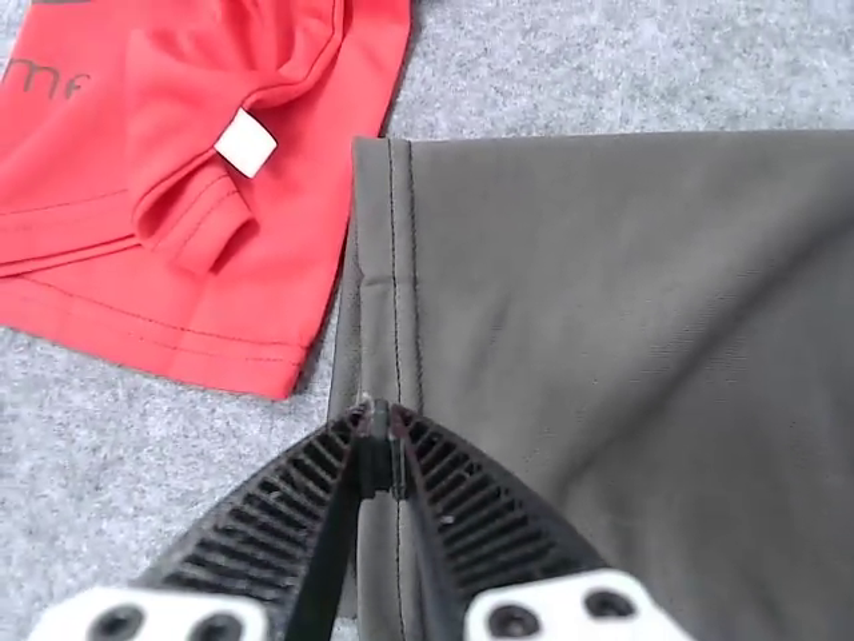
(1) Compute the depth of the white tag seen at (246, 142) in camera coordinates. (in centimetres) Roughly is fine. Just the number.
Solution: 20
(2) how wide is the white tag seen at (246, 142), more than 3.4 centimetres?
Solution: No.
